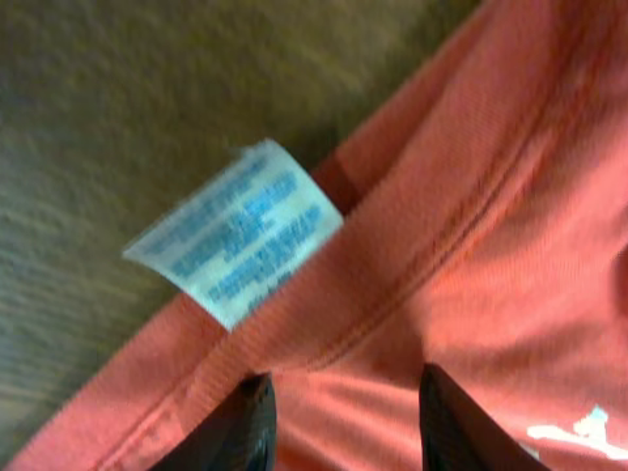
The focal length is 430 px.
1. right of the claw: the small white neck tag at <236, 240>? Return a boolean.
False
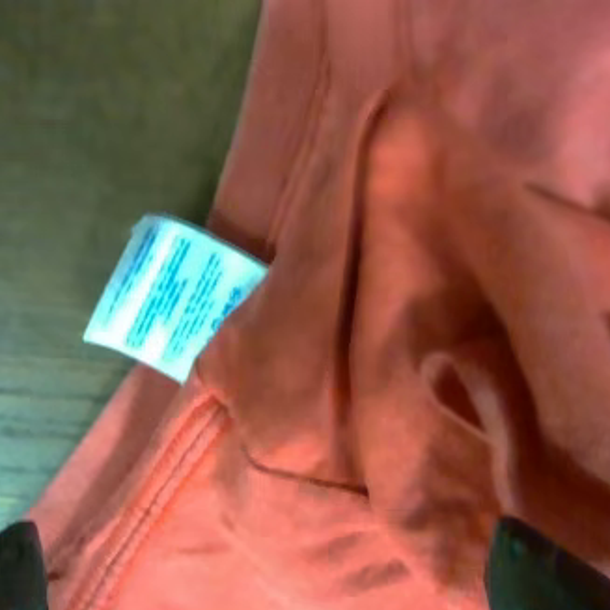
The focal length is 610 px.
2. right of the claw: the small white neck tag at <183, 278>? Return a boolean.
False
